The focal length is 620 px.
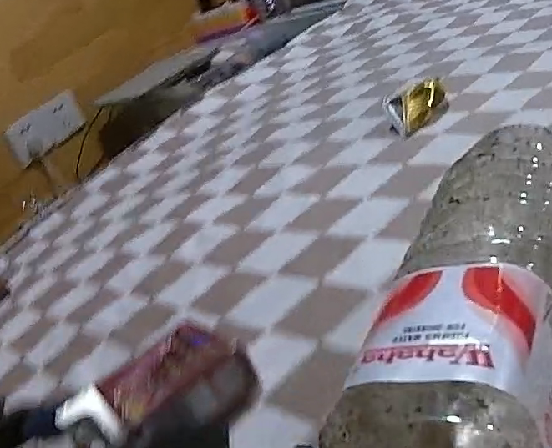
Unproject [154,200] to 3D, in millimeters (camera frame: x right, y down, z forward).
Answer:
(-118, -24, 595)

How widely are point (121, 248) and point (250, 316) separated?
22.4 centimetres

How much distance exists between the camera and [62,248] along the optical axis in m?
0.615

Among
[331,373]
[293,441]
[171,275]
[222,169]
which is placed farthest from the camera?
[222,169]

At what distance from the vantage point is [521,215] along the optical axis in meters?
0.168

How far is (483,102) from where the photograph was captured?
1.536 feet

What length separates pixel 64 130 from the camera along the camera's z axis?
1322mm

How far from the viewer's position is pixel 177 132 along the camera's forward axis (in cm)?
77.2

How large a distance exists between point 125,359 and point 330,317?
0.449ft

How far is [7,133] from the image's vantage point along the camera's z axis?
1237mm

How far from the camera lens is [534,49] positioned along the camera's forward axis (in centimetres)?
53.0

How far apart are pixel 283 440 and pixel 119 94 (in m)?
1.126

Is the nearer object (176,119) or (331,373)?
(331,373)

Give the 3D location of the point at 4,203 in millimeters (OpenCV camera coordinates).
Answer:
(-586, -59, 1243)

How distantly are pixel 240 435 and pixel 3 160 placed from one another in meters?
1.151

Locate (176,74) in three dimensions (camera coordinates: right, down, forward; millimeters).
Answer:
(-201, -287, 1175)

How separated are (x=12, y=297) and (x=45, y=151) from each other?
80.4 centimetres

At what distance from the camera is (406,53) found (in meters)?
0.679

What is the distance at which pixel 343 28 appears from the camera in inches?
35.48

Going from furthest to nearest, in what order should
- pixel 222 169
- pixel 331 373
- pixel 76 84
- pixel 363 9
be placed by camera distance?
pixel 76 84
pixel 363 9
pixel 222 169
pixel 331 373

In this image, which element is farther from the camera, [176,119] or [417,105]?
[176,119]

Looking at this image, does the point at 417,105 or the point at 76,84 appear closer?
the point at 417,105

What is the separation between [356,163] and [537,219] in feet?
0.977
